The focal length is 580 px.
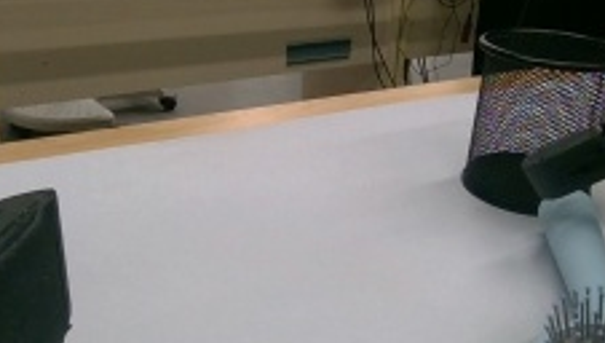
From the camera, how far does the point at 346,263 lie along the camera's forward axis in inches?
12.35

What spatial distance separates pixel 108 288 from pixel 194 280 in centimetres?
4.2

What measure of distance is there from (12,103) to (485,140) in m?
1.305

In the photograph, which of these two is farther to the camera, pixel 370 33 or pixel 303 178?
pixel 370 33

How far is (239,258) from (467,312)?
0.391 feet

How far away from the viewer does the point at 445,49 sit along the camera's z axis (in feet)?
6.268

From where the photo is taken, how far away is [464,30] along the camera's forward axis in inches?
75.19

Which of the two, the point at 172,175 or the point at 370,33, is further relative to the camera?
the point at 370,33

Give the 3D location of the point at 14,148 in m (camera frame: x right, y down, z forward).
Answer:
(-0.244, -0.019, 0.484)

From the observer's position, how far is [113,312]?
27.0cm

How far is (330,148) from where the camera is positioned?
45.3 centimetres

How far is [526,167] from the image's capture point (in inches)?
12.43

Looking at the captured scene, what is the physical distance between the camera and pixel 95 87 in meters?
1.459

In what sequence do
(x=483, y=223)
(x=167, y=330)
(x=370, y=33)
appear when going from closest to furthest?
(x=167, y=330) → (x=483, y=223) → (x=370, y=33)

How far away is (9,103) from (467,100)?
3.898 feet

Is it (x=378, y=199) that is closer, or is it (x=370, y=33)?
(x=378, y=199)

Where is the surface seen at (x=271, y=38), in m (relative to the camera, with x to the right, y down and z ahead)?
(-0.087, -0.369, 1.621)

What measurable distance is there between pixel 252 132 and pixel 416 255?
20.3 cm

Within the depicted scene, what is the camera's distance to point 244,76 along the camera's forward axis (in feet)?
5.374

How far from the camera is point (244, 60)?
161.7 cm

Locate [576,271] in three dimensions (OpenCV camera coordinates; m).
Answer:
(0.131, 0.048, 0.281)

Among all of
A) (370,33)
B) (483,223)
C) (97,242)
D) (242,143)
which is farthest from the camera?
(370,33)

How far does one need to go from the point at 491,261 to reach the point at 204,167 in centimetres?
20.4
